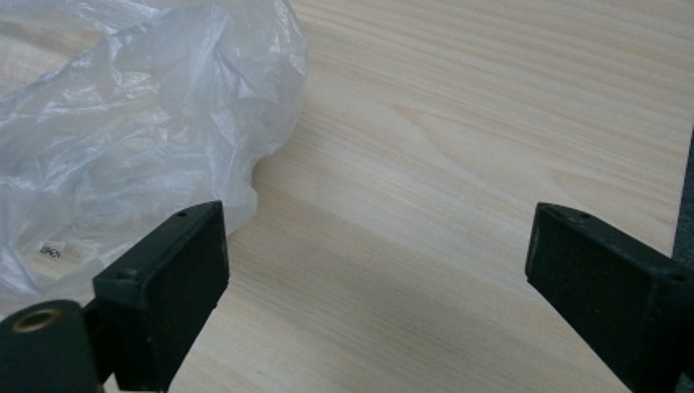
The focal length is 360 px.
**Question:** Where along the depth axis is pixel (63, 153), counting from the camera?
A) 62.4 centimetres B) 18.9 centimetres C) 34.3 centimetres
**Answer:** B

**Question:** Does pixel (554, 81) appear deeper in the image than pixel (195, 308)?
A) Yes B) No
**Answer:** A

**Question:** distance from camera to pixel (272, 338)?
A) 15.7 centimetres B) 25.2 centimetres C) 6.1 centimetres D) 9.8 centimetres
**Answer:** A

